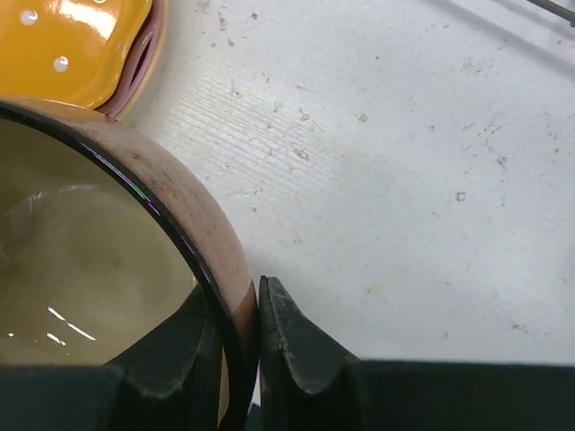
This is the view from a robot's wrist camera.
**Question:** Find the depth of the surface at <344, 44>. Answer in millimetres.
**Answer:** ~304 mm

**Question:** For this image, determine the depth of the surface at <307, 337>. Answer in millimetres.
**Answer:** ~93 mm

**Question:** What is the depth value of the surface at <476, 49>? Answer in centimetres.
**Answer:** ~30.7 cm

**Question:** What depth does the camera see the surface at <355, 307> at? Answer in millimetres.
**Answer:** ~304 mm

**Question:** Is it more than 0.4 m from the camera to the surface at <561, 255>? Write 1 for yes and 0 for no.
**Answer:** 0

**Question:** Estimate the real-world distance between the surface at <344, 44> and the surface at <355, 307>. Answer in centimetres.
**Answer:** ~16.6 cm

